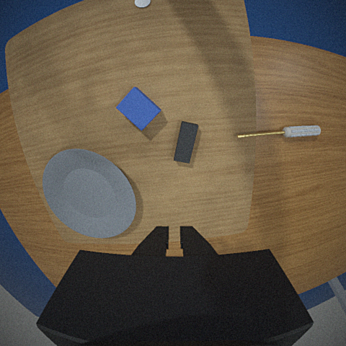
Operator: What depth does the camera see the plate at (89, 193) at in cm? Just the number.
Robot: 29.3
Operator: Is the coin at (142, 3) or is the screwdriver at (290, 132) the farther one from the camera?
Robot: screwdriver
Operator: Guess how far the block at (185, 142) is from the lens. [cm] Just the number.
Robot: 24.6
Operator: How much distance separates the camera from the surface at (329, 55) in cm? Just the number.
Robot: 18.8
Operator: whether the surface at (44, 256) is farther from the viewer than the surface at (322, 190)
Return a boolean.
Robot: True
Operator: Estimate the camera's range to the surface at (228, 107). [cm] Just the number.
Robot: 23.9
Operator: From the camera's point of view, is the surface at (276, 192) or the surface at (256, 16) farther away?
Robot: surface at (256, 16)
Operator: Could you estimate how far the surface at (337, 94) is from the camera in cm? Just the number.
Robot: 21.6
